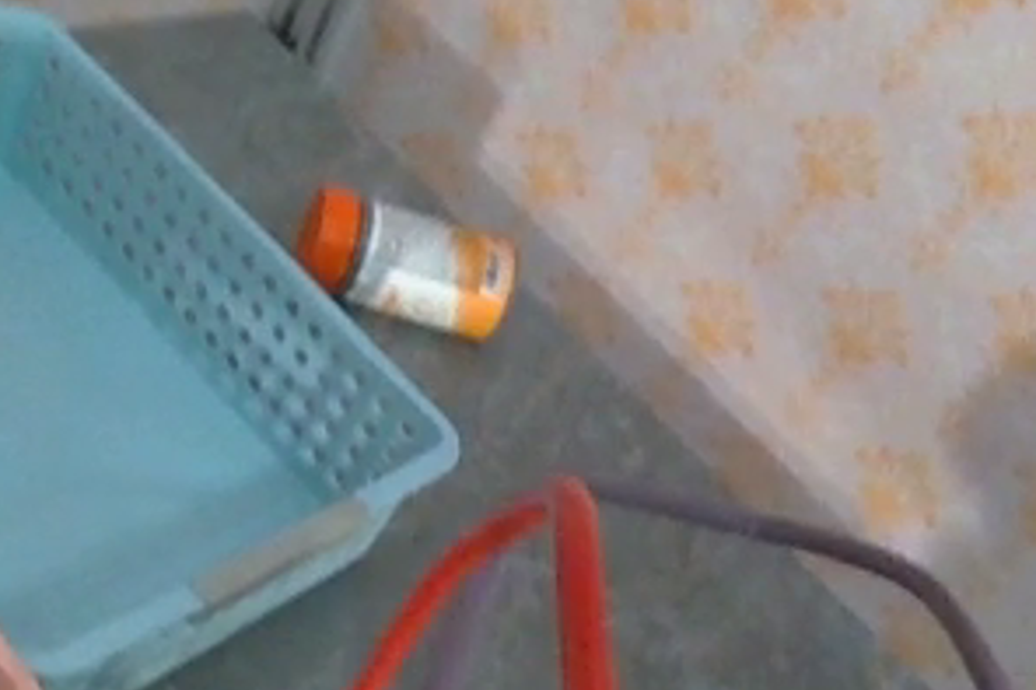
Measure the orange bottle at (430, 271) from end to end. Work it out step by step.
True size ≈ 10.7 cm
Edge pixels: (304, 232), (507, 296)
Apparent size = sqrt((507 - 304)^2 + (296 - 232)^2) = 213 px
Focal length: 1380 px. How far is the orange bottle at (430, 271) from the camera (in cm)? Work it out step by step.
Depth = focal length * true size / apparent size = 1380 * 10.7 / 213 = 69.3 cm
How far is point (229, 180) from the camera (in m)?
0.74
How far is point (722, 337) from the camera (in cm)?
81.7
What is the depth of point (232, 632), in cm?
53.8
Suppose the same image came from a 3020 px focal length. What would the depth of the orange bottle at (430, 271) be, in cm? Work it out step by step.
Depth = focal length * true size / apparent size = 3020 * 10.7 / 213 = 151.7 cm
